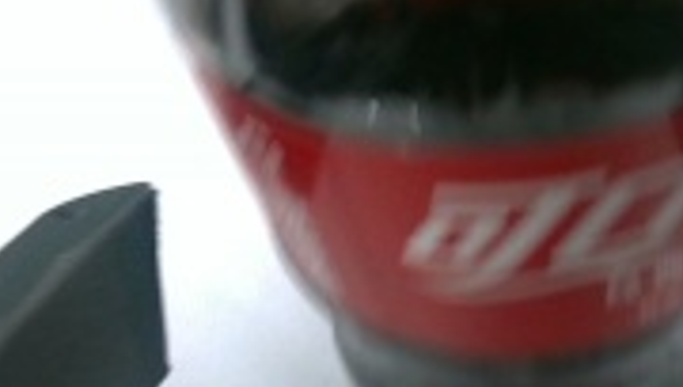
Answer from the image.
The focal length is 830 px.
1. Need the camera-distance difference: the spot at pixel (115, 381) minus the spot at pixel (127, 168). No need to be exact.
-0.12 m.
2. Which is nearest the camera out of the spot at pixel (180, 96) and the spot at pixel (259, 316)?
The spot at pixel (259, 316).
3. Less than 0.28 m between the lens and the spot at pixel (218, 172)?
Yes.
